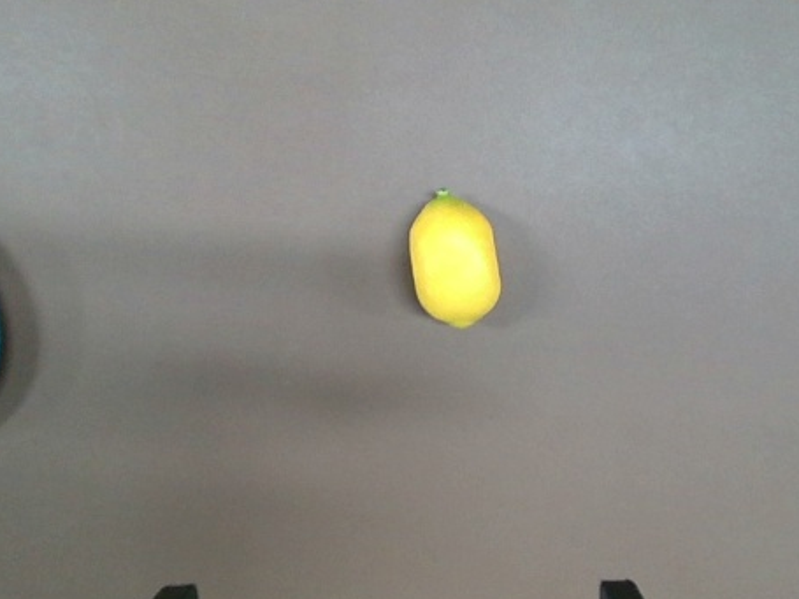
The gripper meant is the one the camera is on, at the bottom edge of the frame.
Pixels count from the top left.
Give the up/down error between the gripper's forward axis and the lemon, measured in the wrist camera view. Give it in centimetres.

up 9.0

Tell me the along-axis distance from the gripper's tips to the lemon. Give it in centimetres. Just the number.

28.1

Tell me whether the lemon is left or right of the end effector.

right

